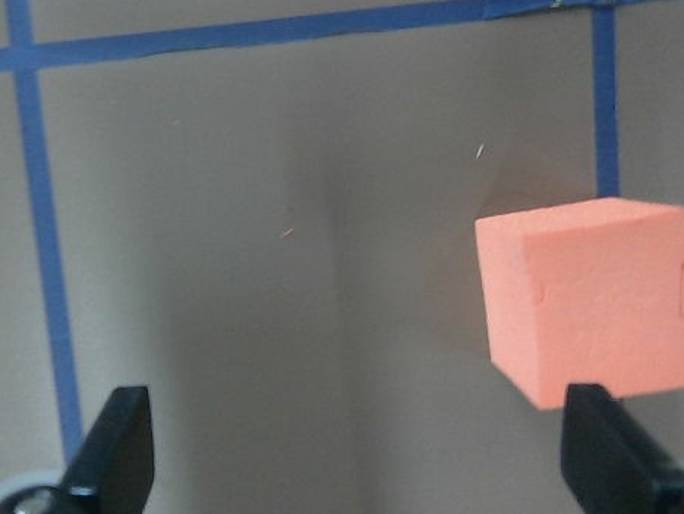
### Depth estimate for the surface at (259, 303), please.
29.7 cm.

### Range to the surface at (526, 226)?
26.0 cm.

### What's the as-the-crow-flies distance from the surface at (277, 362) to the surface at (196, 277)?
5.1 cm.

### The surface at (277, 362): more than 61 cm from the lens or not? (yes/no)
No.

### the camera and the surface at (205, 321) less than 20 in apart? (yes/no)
Yes.

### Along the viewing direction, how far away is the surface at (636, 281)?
24.5 cm.

